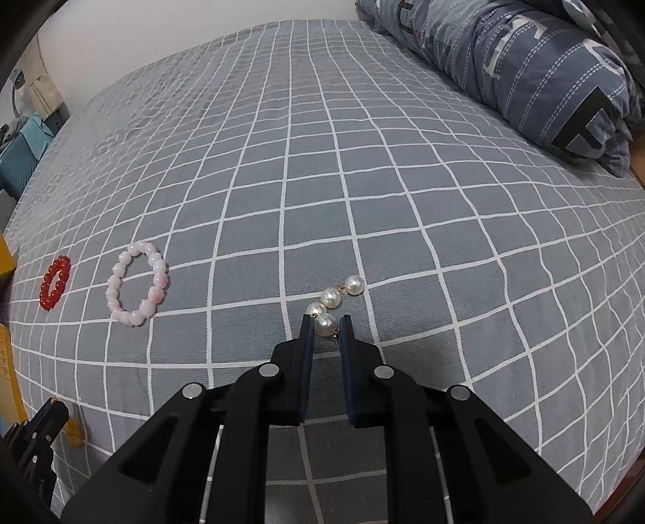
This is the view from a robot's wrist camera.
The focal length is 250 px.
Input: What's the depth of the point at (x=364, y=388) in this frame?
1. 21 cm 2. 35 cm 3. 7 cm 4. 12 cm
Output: 3
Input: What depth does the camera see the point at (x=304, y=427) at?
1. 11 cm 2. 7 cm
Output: 1
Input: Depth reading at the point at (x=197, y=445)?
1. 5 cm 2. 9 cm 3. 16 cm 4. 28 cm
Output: 1
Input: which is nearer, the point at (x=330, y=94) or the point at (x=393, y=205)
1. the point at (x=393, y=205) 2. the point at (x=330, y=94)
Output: 1
